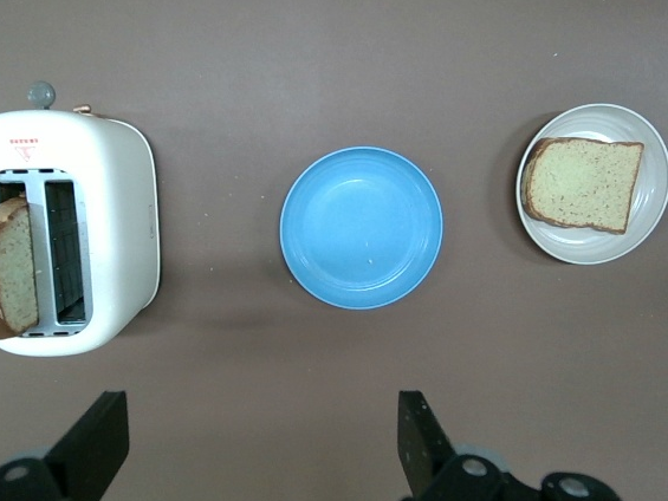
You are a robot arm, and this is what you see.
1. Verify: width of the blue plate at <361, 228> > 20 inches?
No
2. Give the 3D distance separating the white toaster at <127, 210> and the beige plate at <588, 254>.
Around 21.8 inches.
